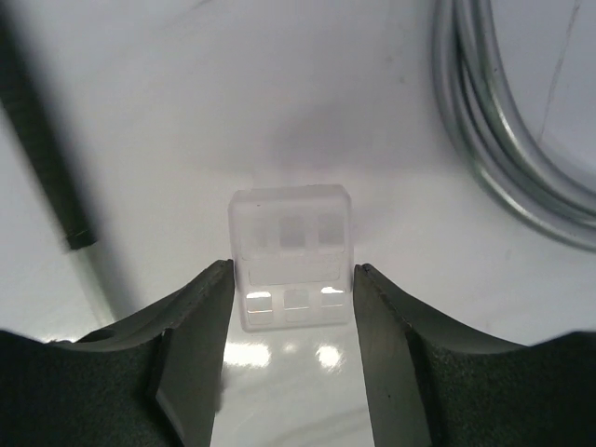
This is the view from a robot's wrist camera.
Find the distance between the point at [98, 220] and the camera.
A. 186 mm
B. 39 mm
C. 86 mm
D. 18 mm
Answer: A.
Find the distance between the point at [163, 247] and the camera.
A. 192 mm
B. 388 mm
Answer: A.
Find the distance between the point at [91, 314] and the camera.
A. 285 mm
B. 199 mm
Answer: B.
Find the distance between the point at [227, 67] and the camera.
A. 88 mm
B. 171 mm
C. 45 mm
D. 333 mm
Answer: B.
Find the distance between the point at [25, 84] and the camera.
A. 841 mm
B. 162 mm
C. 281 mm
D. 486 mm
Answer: B.
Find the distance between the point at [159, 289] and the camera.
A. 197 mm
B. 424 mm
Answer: A.
